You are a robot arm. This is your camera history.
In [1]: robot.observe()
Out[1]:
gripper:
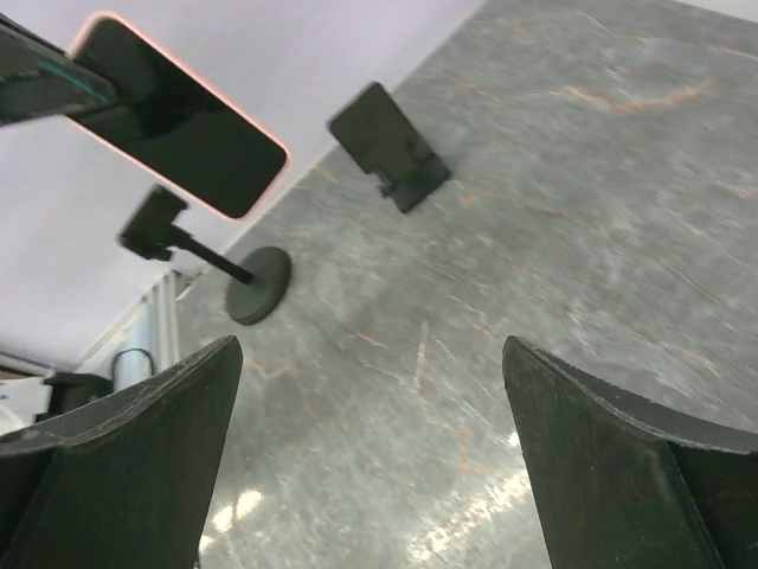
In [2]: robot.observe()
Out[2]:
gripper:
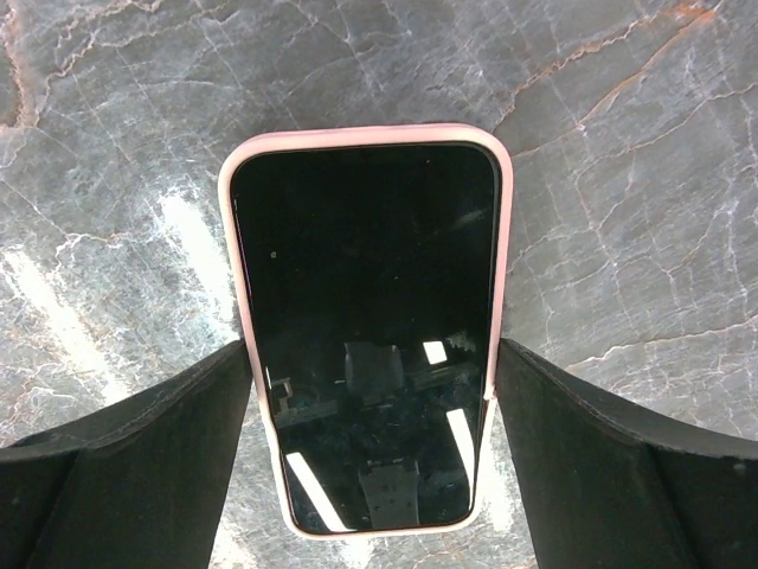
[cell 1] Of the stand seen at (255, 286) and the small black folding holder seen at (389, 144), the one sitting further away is the stand.
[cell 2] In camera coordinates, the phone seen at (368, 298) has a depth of thirteen centimetres.
